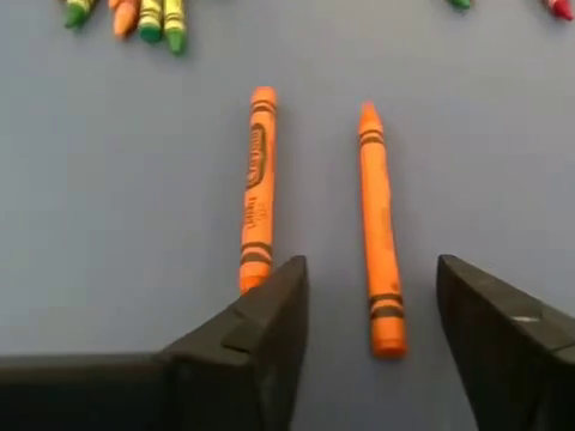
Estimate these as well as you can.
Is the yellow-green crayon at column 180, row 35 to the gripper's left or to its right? left
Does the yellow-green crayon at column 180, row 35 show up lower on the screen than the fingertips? no
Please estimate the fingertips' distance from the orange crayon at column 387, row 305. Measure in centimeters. 1
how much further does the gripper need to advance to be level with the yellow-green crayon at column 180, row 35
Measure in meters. 0.09
